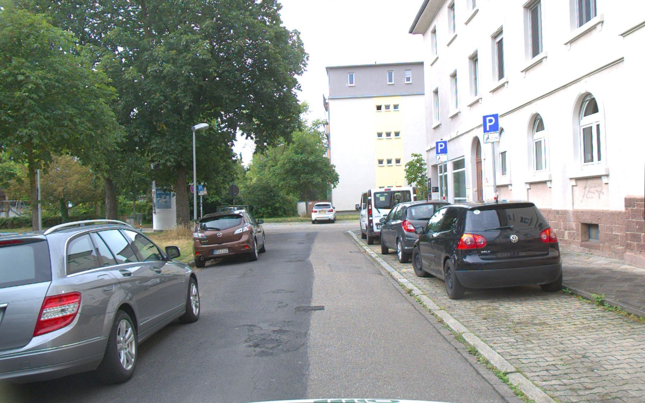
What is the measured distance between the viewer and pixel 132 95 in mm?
21567

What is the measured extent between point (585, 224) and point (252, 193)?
4489 centimetres

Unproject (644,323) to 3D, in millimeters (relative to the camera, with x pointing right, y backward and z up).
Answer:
(3666, -6279, -1382)

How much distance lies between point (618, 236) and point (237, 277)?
793 centimetres

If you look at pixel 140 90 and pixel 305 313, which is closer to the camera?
pixel 305 313

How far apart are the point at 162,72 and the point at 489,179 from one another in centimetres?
1383

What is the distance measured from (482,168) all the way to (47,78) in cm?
1390

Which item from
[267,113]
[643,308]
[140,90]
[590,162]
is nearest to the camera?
[643,308]

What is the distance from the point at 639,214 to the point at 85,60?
47.7 ft

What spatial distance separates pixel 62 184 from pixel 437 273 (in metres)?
40.2

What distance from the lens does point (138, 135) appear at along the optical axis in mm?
22679

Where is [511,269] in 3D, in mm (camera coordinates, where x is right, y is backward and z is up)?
(2710, -8012, -1010)

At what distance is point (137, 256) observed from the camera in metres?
5.78

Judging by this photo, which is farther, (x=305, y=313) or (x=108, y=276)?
(x=305, y=313)

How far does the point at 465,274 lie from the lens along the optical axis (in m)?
8.21

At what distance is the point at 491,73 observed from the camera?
18244mm

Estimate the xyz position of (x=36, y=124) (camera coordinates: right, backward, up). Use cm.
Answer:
(-723, -1346, 173)

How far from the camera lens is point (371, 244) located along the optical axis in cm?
2004

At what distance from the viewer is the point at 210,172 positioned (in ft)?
85.0

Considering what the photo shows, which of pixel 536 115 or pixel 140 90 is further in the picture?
pixel 140 90

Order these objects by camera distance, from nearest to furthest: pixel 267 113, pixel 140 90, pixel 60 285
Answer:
pixel 60 285, pixel 140 90, pixel 267 113

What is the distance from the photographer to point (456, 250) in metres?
8.38

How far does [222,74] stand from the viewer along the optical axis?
23.4 m
